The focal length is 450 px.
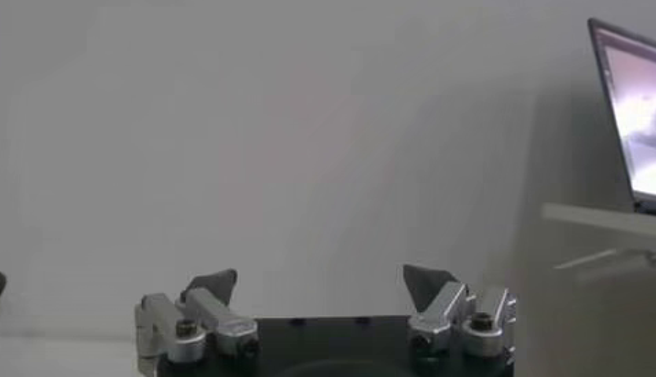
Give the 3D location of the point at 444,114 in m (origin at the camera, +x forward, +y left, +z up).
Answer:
(0.627, -0.160, 0.101)

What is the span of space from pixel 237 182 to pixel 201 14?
198 millimetres

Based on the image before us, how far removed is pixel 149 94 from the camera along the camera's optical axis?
0.499 meters

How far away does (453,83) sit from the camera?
24.66 inches

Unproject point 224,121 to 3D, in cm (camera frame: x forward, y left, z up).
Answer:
(52.9, 12.2, 7.9)

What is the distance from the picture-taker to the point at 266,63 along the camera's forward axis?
1.772 feet

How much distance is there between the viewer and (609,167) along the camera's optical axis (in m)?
0.723

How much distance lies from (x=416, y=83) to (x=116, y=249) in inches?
16.74

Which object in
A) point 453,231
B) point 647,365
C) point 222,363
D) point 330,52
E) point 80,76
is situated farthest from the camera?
point 647,365

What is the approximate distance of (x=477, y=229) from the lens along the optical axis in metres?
0.656

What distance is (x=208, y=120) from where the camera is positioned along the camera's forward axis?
0.523 meters

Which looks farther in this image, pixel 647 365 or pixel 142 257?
pixel 647 365

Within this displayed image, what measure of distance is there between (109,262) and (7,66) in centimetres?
23.0

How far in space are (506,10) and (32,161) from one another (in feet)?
2.082

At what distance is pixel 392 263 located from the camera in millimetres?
621

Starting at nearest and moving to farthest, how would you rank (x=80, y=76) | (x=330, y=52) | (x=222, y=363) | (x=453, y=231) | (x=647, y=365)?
(x=222, y=363)
(x=80, y=76)
(x=330, y=52)
(x=453, y=231)
(x=647, y=365)

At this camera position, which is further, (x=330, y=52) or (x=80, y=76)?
(x=330, y=52)

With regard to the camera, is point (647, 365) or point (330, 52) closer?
point (330, 52)

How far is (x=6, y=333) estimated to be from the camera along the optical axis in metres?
0.455

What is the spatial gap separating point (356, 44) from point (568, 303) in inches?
19.92

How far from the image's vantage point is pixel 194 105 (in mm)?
516

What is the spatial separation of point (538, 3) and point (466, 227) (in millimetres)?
342

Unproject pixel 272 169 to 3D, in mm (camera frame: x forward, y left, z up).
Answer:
(555, 68, 23)
